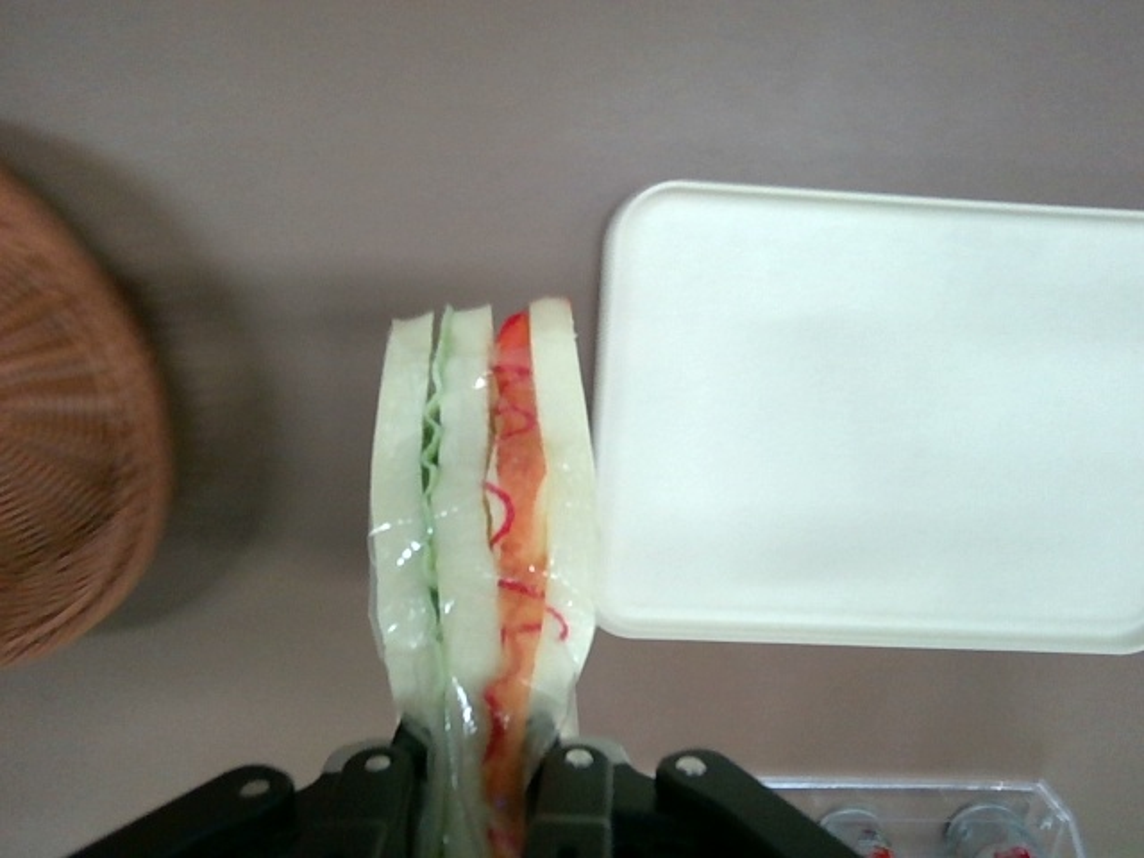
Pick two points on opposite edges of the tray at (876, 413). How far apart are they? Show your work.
Actual span ~ 27.3 cm
Edge pixels: (865, 644), (880, 196)
Span in pixels = sqrt((880 - 865)**2 + (644 - 196)**2) = 448 px
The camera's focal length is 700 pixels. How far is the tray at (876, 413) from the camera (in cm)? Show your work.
Depth = focal length * actual span / span in pixels = 700 * 27.3 / 448 = 42.7 cm
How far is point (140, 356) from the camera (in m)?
0.331
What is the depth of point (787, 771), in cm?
47.8
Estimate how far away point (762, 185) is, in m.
0.359
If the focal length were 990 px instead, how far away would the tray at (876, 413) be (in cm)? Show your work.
Depth = focal length * actual span / span in pixels = 990 * 27.3 / 448 = 60.3 cm
